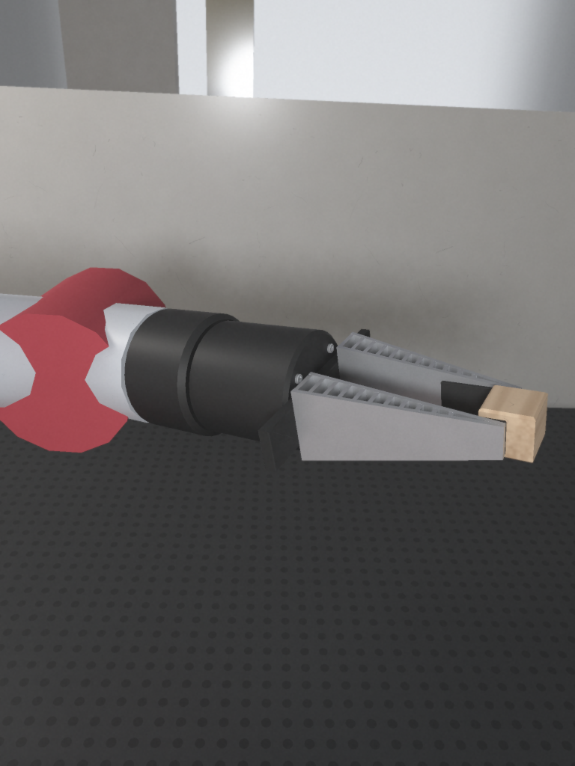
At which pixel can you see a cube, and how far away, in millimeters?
(518, 419), 241 millimeters

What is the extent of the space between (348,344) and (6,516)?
466mm

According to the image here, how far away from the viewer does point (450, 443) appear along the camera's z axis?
0.253m

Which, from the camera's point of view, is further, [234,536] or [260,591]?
[234,536]

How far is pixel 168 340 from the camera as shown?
31.6 centimetres

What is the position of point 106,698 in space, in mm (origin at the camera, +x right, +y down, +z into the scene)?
(-132, 231, 433)

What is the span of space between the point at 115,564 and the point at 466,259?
57.7 cm

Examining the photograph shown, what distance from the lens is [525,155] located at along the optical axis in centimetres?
73.9

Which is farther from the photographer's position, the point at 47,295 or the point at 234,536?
the point at 234,536

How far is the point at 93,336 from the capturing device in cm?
33.3

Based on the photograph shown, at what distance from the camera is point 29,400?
35.4 cm

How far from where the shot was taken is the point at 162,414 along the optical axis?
324 mm

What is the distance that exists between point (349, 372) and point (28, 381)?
0.188 m

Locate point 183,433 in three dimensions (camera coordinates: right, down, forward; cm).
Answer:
(-13.5, 6.6, 77.0)

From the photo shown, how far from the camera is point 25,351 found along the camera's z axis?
0.340m

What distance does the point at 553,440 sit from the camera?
79.2cm

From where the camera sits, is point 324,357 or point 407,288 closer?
point 324,357

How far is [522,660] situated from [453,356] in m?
0.465
